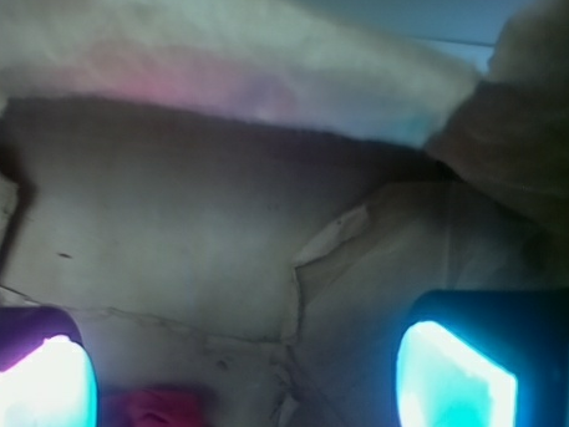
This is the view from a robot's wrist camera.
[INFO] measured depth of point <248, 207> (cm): 13.3
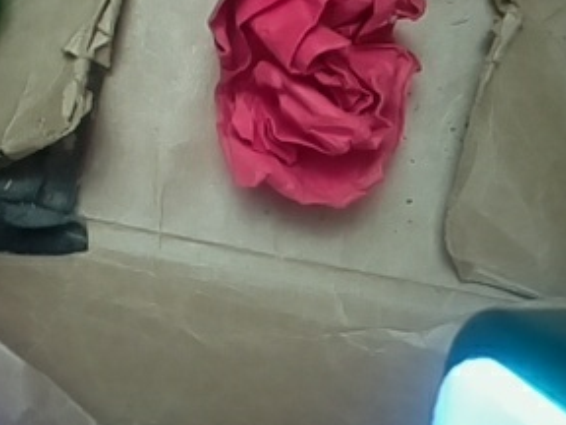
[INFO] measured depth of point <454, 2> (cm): 18.6
